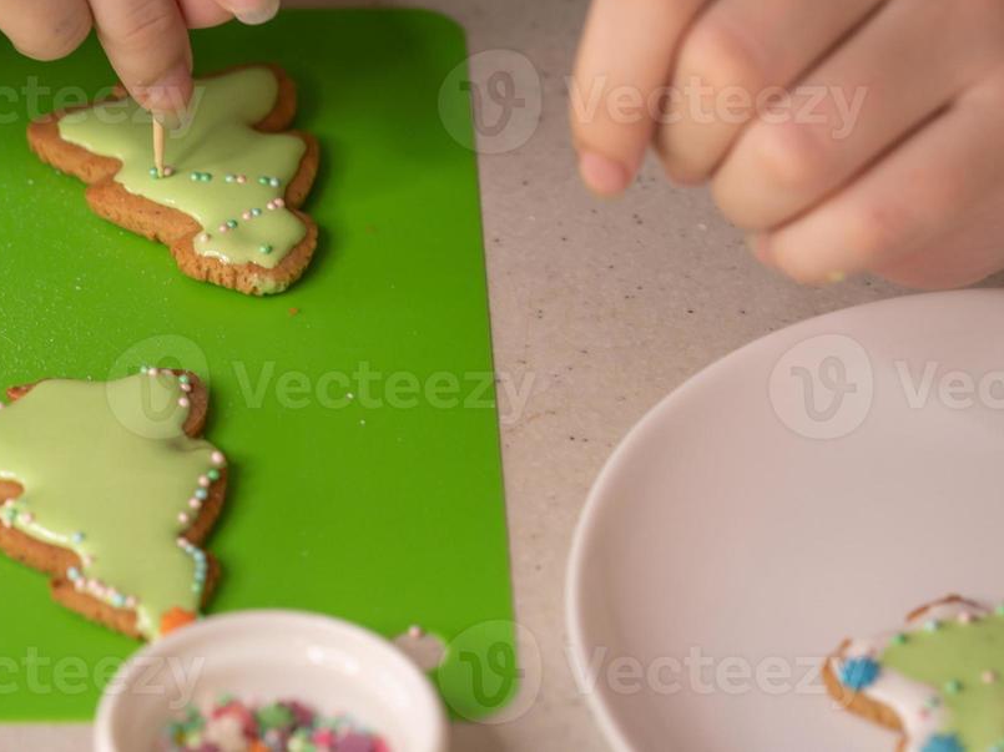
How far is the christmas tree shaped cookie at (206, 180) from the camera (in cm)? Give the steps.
Endpoints: (30, 146), (321, 147)
Physical size ~ 6.7 cm
Apparent size = sqrt((321 - 30)**2 + (147 - 146)**2) = 291 px
Focal length ~ 3550 px
Distance from the camera = focal length * physical size / apparent size = 3550 * 6.7 / 291 = 81.7 cm
